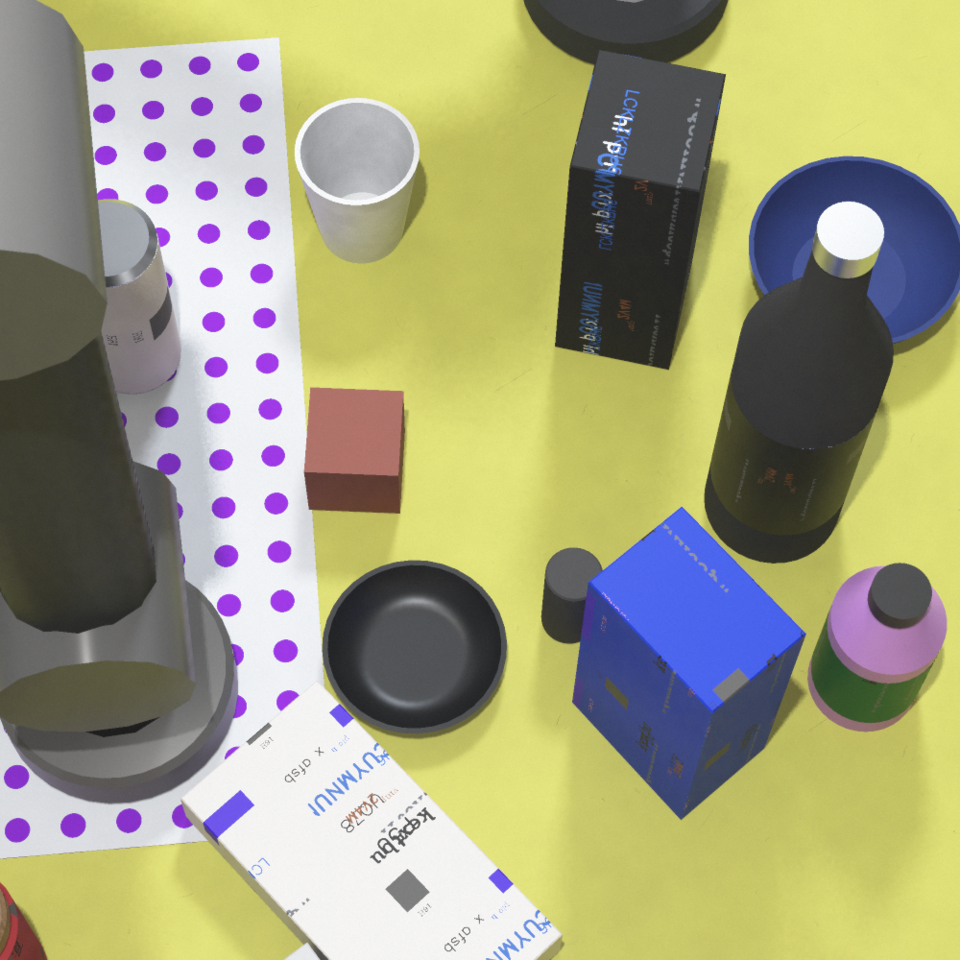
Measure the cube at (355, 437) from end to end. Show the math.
True span: about 7.0 cm
Opposite edges: (352, 511), (357, 389)
Apparent span = sqrt((357 - 352)^2 + (511 - 389)^2) = 122 px
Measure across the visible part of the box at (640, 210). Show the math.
True span: about 6.8 cm
Opposite edges: (568, 197), (699, 221)
Apparent span = sqrt((699 - 568)^2 + (221 - 197)^2) = 133 px
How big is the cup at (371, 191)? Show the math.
True span: about 9.5 cm
Opposite edges: (339, 101), (392, 250)
Apparent span = sqrt((392 - 339)^2 + (250 - 101)^2) = 158 px
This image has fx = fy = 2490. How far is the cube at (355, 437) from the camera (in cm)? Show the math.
Depth = focal length * true span / apparent span = 2490 * 7.0 / 122 = 142.9 cm
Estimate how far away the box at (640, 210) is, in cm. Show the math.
Depth = focal length * true span / apparent span = 2490 * 6.8 / 133 = 127.3 cm
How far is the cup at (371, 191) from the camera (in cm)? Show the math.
Depth = focal length * true span / apparent span = 2490 * 9.5 / 158 = 149.7 cm
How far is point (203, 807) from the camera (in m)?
1.278
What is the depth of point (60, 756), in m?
1.290
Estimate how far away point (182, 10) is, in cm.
152.3
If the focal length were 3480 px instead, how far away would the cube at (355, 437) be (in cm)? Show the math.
Depth = focal length * true span / apparent span = 3480 * 7.0 / 122 = 199.7 cm
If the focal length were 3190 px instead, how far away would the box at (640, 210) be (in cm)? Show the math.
Depth = focal length * true span / apparent span = 3190 * 6.8 / 133 = 163.1 cm
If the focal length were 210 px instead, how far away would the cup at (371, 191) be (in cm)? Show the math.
Depth = focal length * true span / apparent span = 210 * 9.5 / 158 = 12.6 cm
